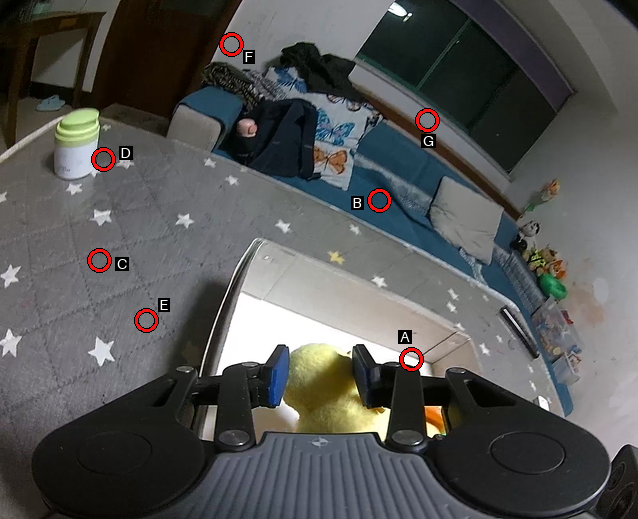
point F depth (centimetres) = 128.9
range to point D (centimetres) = 29.9
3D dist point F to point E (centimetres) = 184.5
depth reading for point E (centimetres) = 21.5
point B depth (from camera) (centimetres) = 161.2
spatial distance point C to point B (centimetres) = 155.3
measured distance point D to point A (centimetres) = 49.1
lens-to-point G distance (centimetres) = 208.4
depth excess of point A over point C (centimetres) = 12.8
